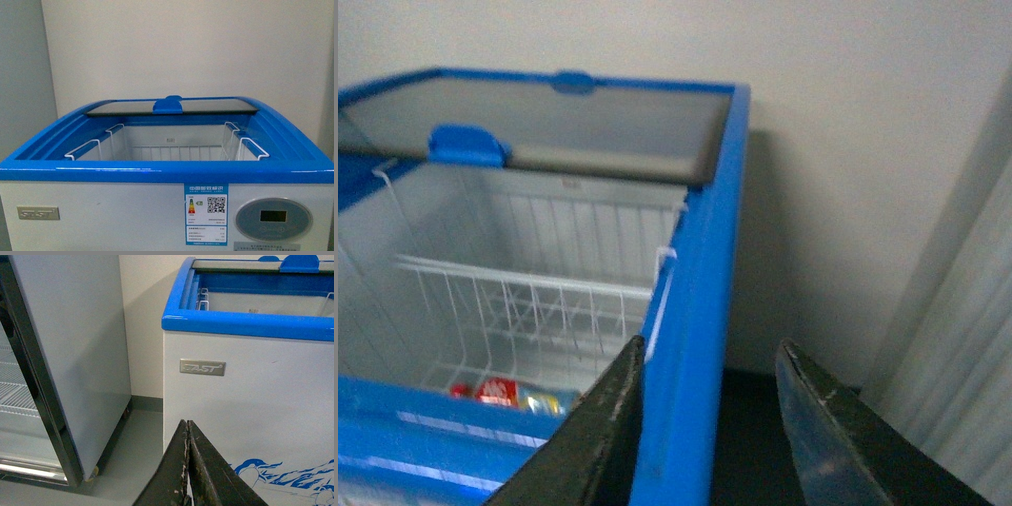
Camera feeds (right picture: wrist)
| measured distance the drink seen at (x=498, y=392) to the fridge seen at (x=701, y=264) | 0.372 metres |
| camera range to the drink seen at (x=498, y=392) | 0.528 metres |
| farthest of the spot at pixel (x=946, y=315) and the fridge seen at (x=701, y=264) | the spot at pixel (x=946, y=315) |
| distance from camera to the spot at pixel (x=609, y=433) | 0.069 metres |
| camera depth of the spot at pixel (x=516, y=168) | 0.434 metres |
| range the spot at pixel (x=392, y=450) to the spot at pixel (x=609, y=433) | 0.216 metres |
| more distant of the spot at pixel (x=392, y=450) / the spot at pixel (x=364, y=257) | the spot at pixel (x=364, y=257) |
| the spot at pixel (x=934, y=358) z distance from camera | 0.663 metres |
